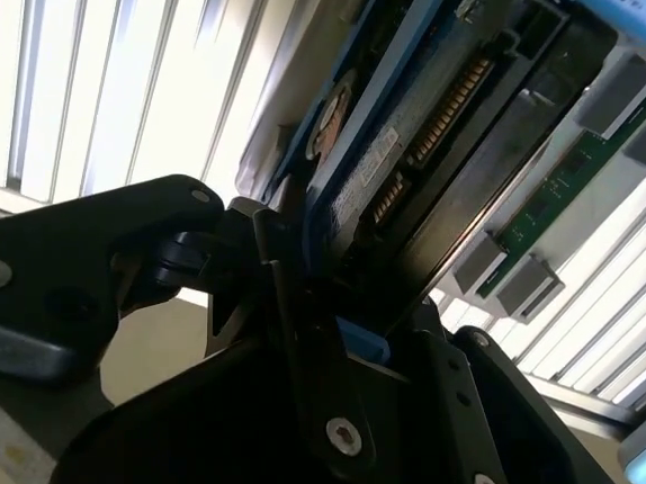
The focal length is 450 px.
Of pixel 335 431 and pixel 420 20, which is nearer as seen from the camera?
pixel 335 431

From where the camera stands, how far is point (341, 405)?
0.07 m

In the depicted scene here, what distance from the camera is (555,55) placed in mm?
85

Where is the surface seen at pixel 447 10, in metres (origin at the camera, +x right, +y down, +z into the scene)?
(0.030, -0.056, 0.108)

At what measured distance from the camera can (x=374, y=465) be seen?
65mm

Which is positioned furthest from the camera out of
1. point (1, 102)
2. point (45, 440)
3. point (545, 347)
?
point (545, 347)

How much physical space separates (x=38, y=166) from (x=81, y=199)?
0.20 metres

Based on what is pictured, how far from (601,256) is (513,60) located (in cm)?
24.6

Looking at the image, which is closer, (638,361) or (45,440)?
(45,440)

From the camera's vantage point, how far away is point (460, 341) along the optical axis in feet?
0.39

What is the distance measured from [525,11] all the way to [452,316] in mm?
249

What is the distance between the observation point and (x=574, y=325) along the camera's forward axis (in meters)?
0.32

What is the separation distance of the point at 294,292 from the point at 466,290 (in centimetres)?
19.4

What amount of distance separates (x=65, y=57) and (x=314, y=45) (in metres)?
0.13

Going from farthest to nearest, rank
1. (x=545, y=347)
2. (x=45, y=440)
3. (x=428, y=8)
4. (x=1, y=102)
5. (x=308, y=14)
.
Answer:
(x=545, y=347) > (x=1, y=102) > (x=308, y=14) > (x=428, y=8) > (x=45, y=440)

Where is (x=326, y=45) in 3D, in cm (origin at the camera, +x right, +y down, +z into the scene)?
(0.2, -9.5, 21.5)

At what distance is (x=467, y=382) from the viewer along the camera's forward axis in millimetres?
94

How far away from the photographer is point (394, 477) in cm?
7.2

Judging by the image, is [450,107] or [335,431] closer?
[335,431]

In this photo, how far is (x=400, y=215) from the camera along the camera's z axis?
0.10 metres

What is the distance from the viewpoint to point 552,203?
241 mm

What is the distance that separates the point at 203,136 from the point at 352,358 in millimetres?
184

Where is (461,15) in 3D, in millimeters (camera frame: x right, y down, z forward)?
(32, -52, 101)
